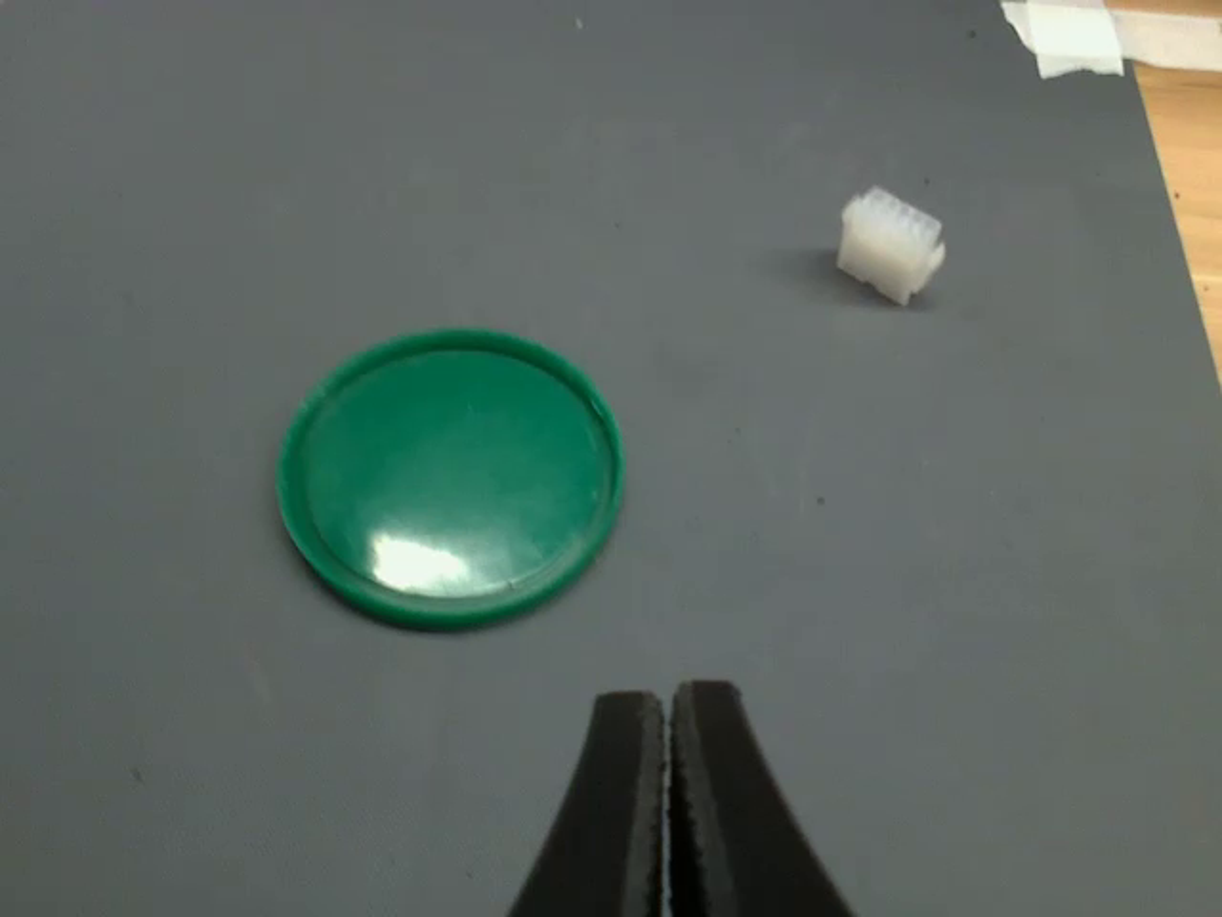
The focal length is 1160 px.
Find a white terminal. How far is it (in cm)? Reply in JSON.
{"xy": [892, 253], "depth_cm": 33.1}
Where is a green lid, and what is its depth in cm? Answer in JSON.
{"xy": [451, 476], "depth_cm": 29.8}
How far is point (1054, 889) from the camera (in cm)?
24.5
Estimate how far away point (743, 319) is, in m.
0.336
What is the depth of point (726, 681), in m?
0.271
